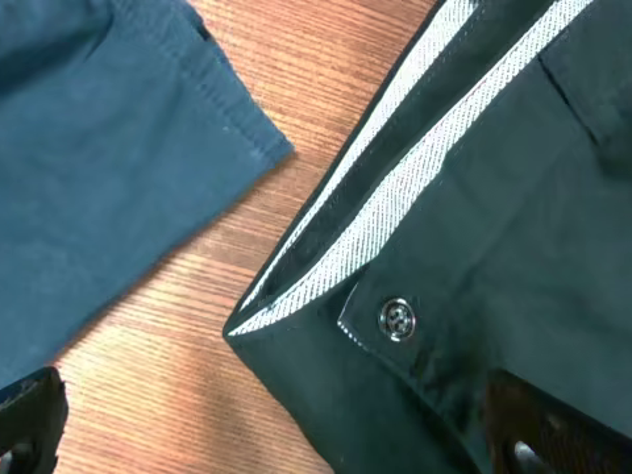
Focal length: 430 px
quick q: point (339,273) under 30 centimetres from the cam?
yes

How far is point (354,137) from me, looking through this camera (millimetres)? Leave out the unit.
182

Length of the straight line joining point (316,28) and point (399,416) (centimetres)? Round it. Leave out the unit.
17

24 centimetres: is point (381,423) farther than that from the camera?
no

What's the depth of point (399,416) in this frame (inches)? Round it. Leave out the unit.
6

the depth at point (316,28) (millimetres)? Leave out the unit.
192

